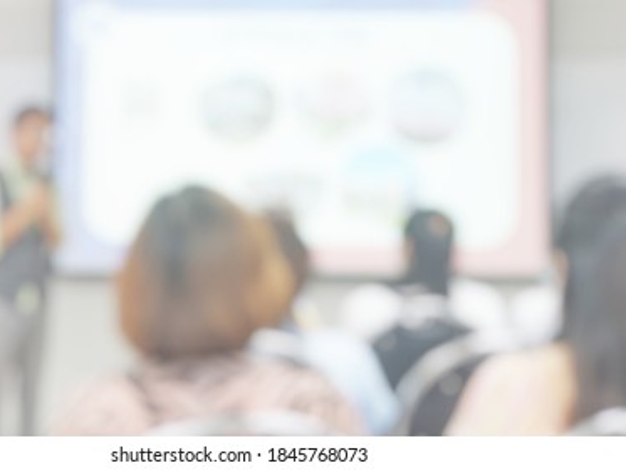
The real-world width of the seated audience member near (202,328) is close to 0.39 m.
